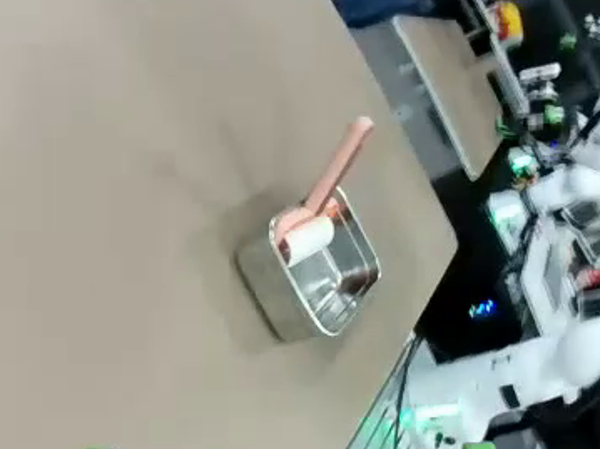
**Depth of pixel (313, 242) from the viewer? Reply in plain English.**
Its depth is about 61.8 centimeters.

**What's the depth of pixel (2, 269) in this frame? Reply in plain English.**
About 37.0 centimeters from the camera.

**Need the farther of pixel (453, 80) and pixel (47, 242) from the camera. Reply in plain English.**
Farther: pixel (453, 80)

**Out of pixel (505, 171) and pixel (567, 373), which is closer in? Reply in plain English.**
Pixel (567, 373) is closer.

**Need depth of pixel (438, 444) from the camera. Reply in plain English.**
Roughly 99.0 centimeters.

